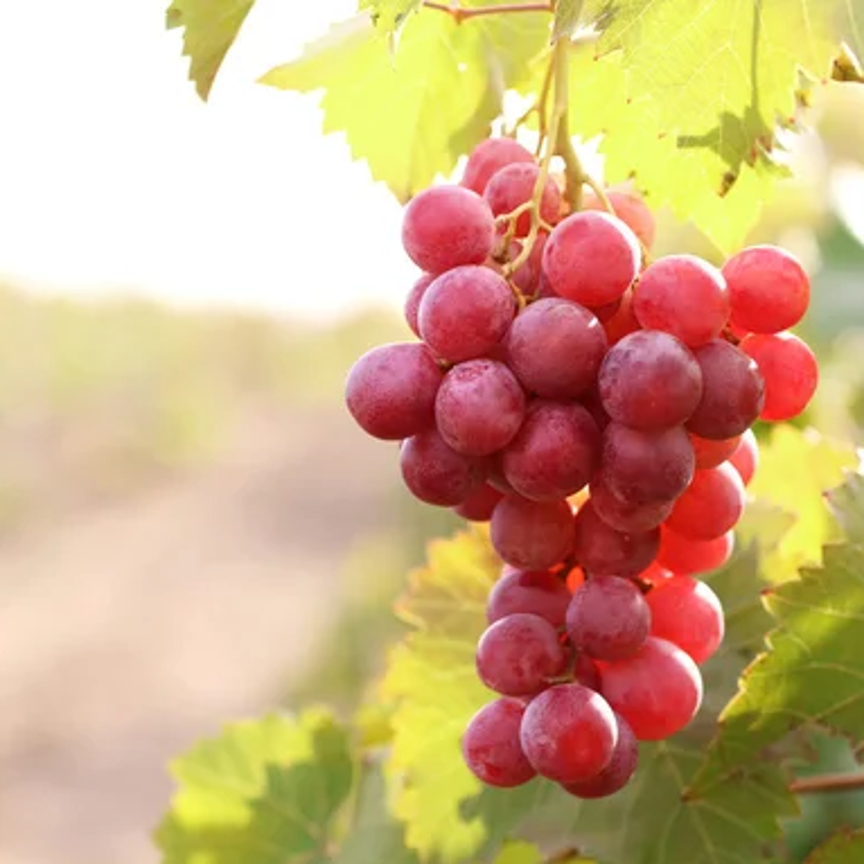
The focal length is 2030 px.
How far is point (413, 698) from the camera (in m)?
0.59
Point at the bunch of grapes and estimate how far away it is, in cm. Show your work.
Location: (583, 450)
Opposite edges: (524, 147), (605, 792)
Size in the image = sqrt((605 - 524)**2 + (792 - 147)**2) = 650 px
Physical size ~ 15.4 cm
Depth = focal length * physical size / size in the image = 2030 * 15.4 / 650 = 48.1 cm
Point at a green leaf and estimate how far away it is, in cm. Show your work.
Location: (413, 89)
Opposite edges: (262, 82), (547, 41)
Size in the image = sqrt((547 - 262)**2 + (82 - 41)**2) = 288 px
Physical size ~ 8.1 cm
Depth = focal length * physical size / size in the image = 2030 * 8.1 / 288 = 57.1 cm
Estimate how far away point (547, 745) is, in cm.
47.0
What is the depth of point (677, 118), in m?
0.47
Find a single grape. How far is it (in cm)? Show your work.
Location: (556, 348)
Opposite edges: (538, 301), (574, 398)
Size in the image = sqrt((574 - 538)**2 + (398 - 301)**2) = 103 px
Physical size ~ 2.4 cm
Depth = focal length * physical size / size in the image = 2030 * 2.4 / 103 = 47.3 cm
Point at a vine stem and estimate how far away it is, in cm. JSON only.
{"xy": [851, 781], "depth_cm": 59.4}
